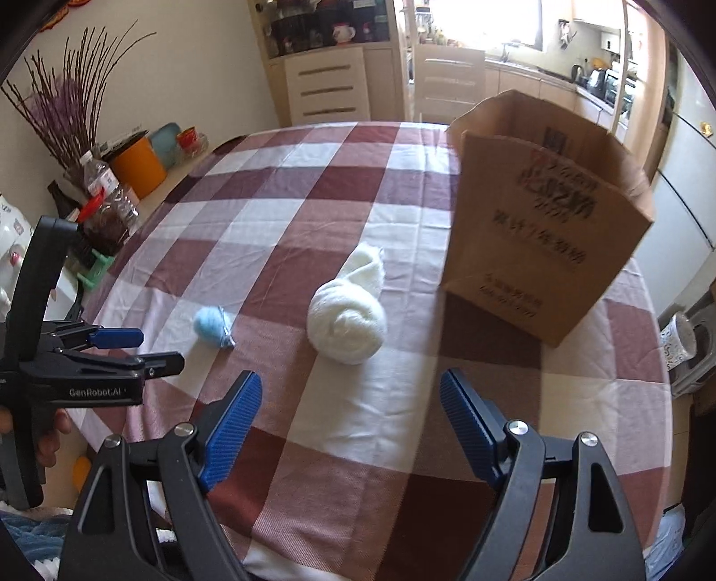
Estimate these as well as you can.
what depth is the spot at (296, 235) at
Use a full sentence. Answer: The depth at the spot at (296, 235) is 0.346 metres.
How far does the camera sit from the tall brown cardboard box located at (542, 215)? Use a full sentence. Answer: The camera is separated from the tall brown cardboard box located at (542, 215) by 0.145 metres.
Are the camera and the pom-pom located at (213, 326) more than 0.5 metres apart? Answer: Nope.
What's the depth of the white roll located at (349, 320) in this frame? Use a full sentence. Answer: Measured from the camera, the white roll located at (349, 320) is 0.211 metres away.
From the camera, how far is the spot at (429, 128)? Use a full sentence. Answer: The range from the camera to the spot at (429, 128) is 0.506 metres.
